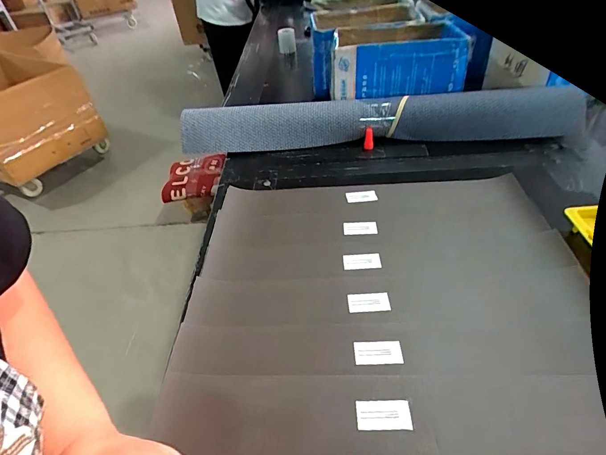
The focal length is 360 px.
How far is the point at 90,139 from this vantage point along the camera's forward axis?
2.115 meters

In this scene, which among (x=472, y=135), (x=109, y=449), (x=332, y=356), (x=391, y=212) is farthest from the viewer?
(x=472, y=135)

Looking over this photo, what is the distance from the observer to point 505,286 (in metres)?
0.447

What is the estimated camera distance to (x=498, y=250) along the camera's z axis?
0.494 meters

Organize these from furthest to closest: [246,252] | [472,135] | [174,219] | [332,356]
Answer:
[174,219] > [472,135] > [246,252] > [332,356]

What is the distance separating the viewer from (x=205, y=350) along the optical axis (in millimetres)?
404

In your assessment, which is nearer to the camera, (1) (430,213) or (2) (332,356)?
(2) (332,356)

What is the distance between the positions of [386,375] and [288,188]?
38.0 cm

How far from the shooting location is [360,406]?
347 mm

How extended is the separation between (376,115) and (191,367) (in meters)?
0.591

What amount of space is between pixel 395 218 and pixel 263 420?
13.91 inches

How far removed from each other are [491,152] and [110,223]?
1954 mm

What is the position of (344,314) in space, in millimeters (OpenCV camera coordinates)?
(50, 105, 433)

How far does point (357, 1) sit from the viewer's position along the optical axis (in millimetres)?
1073

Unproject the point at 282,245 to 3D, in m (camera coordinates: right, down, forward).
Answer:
(-0.031, 0.026, 0.534)

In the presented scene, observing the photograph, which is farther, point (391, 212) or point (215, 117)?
point (215, 117)

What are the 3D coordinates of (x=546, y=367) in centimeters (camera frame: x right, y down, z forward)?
(24.9, 14.3, 36.7)

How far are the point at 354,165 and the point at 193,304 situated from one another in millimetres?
409

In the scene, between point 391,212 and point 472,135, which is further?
point 472,135

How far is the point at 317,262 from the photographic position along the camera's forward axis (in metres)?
0.507

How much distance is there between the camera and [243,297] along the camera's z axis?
45.7 centimetres

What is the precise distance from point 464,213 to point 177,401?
46.2 cm

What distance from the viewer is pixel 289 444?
326mm
